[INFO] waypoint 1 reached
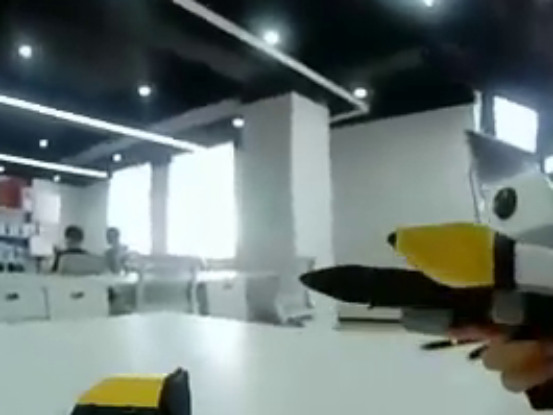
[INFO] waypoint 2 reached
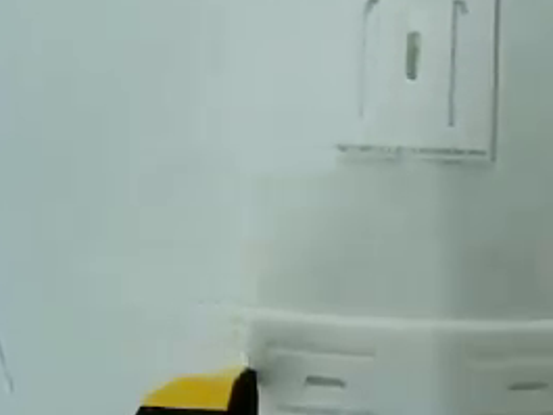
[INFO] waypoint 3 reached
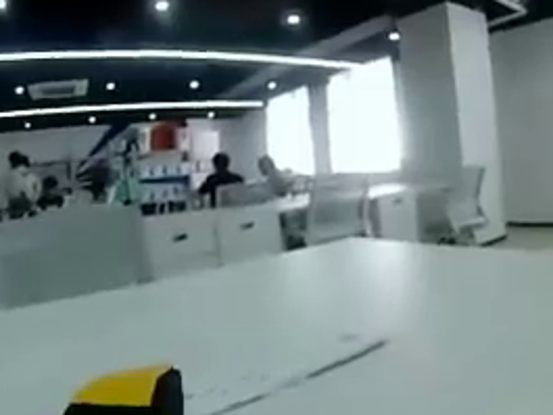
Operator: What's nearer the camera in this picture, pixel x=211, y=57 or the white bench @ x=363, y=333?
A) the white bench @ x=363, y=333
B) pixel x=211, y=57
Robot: A
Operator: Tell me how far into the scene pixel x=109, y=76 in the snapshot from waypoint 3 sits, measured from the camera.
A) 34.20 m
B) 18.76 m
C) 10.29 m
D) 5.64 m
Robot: D
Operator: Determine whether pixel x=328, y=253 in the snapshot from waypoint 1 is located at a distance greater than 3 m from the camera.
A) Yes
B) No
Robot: A
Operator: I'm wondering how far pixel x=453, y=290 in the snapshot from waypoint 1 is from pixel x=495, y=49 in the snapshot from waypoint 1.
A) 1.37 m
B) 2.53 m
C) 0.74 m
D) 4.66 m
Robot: C
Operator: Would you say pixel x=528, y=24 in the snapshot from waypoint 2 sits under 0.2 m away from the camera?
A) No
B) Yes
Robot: B
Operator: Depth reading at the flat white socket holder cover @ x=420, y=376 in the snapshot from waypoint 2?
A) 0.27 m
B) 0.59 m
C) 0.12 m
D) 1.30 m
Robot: C
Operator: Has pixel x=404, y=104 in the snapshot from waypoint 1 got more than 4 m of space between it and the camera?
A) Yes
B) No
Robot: A
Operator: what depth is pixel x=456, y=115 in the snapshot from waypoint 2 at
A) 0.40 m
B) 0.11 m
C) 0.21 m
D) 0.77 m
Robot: B
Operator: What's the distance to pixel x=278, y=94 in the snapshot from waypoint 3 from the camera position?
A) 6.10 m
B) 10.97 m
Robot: A
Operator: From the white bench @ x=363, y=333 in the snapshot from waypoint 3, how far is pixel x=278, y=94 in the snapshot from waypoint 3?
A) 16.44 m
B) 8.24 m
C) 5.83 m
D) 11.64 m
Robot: C
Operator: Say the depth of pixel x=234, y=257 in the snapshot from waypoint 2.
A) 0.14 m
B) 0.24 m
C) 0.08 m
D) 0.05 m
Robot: A
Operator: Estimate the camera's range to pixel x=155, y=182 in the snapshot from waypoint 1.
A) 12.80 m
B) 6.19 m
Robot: B
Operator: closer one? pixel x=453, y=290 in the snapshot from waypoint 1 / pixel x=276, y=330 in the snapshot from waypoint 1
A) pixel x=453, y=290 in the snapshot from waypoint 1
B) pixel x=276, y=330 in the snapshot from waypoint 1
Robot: A
